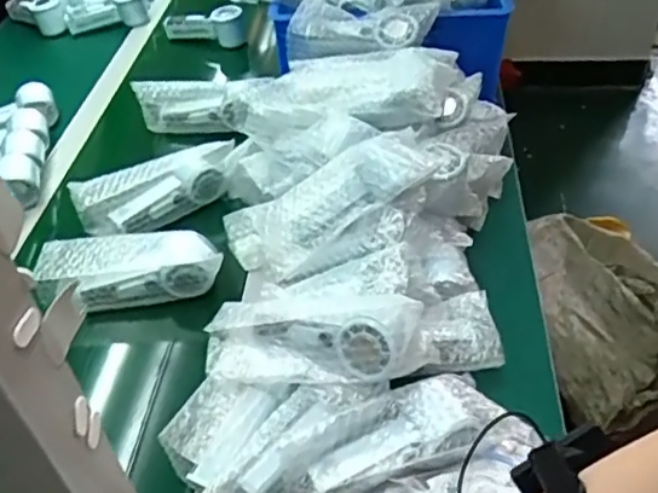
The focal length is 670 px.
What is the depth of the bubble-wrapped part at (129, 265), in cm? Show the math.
Edges: (33, 279), (222, 263)
Real size ≈ 22.0 cm
Size in pixels = sqrt((222 - 33)^2 + (279 - 263)^2) = 190 px
Depth = focal length * real size / size in pixels = 670 * 22.0 / 190 = 77.6 cm
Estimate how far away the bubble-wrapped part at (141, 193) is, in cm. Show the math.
Edges: (69, 193), (234, 145)
Real size ≈ 22.5 cm
Size in pixels = sqrt((234 - 69)^2 + (193 - 145)^2) = 172 px
Depth = focal length * real size / size in pixels = 670 * 22.5 / 172 = 87.6 cm
